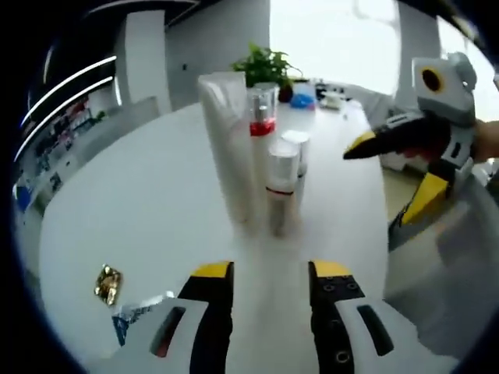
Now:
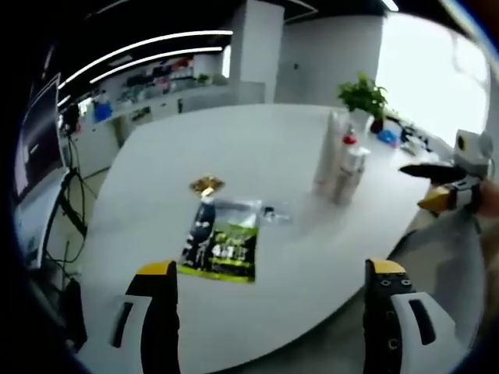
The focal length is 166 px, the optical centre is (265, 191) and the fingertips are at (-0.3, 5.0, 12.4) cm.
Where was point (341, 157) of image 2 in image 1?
[261, 168]
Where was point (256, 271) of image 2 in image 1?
out of view
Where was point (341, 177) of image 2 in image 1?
[274, 200]
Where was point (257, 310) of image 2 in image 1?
out of view
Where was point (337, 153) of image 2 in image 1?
[250, 162]
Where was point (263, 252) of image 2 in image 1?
out of view
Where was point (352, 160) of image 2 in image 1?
[283, 167]
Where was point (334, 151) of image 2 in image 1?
[241, 164]
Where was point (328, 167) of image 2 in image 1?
[245, 195]
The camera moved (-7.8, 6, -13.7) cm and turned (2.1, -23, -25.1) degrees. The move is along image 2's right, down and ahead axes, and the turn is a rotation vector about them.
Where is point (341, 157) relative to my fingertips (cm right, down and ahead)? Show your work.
Same point in image 1: (261, 168)
Lens distortion: too large to triangulate
Depth by eye ≈ 30.8 cm
Right of the camera ≈ 15.5 cm
Down from the camera ≈ -6.9 cm
From the fingertips = (right, down, depth) − fingertips = (15.5, -6.9, 30.8) − (-0.3, 5.0, 12.4) = (15.8, -11.9, 18.4) cm
Between the fingers? no
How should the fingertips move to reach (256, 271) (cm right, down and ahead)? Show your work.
Same point in image 1: out of view, so can't triangulate
Depth by eye ≈ 21.4 cm
Right of the camera ≈ -1.4 cm
Down from the camera ≈ 11.2 cm
From the fingertips = (right, down, depth) − fingertips = (-1.4, 11.2, 21.4) − (-0.3, 5.0, 12.4) = (-1.1, 6.2, 9.0) cm
Between the fingers? no
